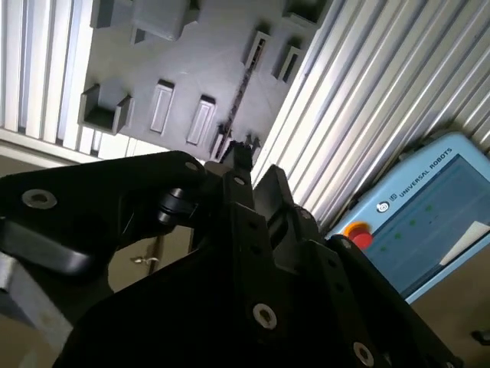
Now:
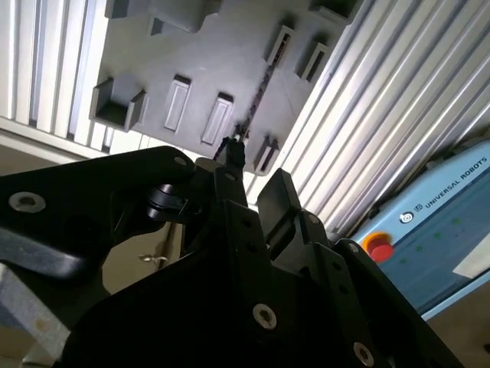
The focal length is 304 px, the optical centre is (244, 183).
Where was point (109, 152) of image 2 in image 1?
[97, 156]
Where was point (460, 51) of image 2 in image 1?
[422, 51]
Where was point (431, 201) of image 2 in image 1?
[404, 190]
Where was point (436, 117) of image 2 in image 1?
[405, 112]
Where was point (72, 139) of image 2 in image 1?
[61, 144]
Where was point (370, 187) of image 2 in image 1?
[349, 179]
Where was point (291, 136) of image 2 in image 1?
[271, 133]
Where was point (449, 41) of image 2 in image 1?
[412, 41]
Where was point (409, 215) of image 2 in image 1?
[385, 205]
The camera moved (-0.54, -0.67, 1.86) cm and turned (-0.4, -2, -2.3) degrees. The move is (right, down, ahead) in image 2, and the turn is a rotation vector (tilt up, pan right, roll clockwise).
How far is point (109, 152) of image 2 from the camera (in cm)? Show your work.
In image 1: (97, 156)
Lens distortion: small
With the camera's turn undone = (97, 156) rotated by (0.4, 2, 2.3) degrees = (111, 149)
Disparity in y = 149 - 152 = -3 px, too small to triangulate
Depth by eye ≈ 35.5 cm
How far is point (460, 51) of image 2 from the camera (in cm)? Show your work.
In image 1: (422, 51)
Lens distortion: small
With the camera's turn undone = (422, 51) rotated by (0.4, 2, 2.3) degrees = (443, 53)
Disparity in x = 443 - 460 = -17 px
Pixels from centre = 443 - 244 = 199 px
Depth = (focal length * move right - pixels from centre * move ahead) / disparity = (304 * (-0.54) - 199 * 1.86) / (-17) = (-164.16 - 370.14) / (-17) = -534.3 / (-17) = 31.4 cm
